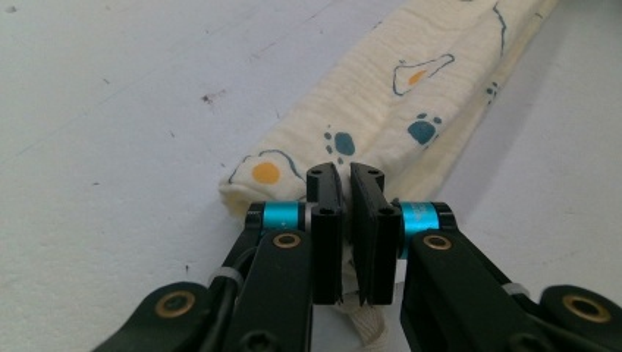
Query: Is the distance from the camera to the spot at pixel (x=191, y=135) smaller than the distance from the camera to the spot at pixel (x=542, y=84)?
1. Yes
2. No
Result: 1.
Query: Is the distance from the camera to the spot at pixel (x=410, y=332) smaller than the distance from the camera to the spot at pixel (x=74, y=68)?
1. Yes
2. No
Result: 1.
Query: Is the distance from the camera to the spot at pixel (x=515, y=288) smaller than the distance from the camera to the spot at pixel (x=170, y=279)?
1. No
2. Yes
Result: 2.
